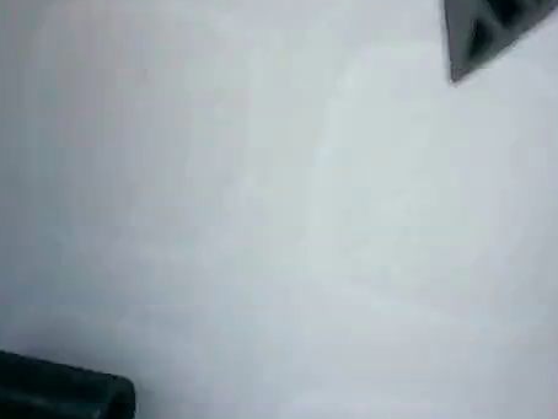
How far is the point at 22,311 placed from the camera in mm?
212

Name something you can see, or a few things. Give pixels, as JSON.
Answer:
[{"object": "short black tubular sleeve", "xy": [44, 403]}]

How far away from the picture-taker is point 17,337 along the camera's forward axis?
21.2 cm

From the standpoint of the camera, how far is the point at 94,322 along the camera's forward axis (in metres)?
0.220

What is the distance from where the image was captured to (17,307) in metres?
0.212

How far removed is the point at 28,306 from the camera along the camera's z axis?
21.3cm
